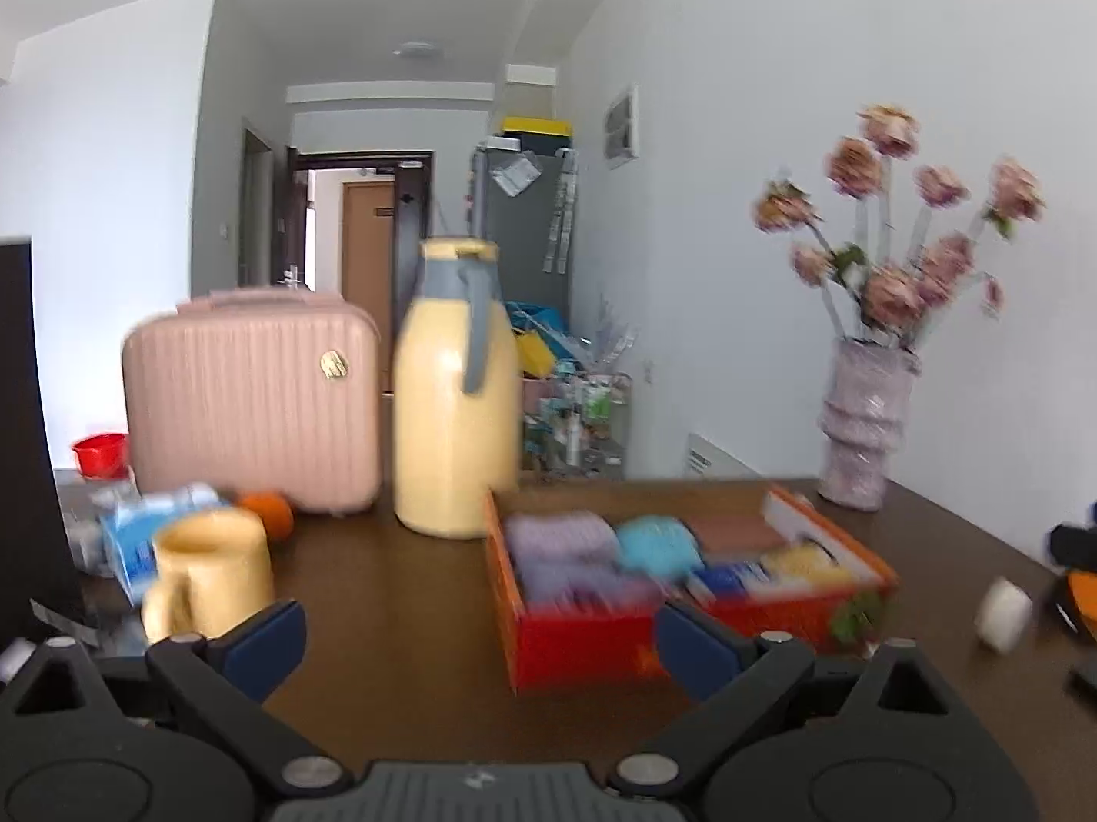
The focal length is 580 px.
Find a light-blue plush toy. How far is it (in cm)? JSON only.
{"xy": [659, 547], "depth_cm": 52.6}
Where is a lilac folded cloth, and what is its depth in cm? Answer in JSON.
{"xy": [559, 537], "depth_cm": 52.6}
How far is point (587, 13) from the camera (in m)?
2.382
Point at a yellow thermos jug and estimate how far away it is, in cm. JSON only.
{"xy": [455, 410], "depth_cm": 57.6}
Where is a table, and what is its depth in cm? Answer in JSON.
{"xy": [409, 687], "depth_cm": 38.0}
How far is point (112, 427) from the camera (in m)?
2.552
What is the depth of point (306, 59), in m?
3.209
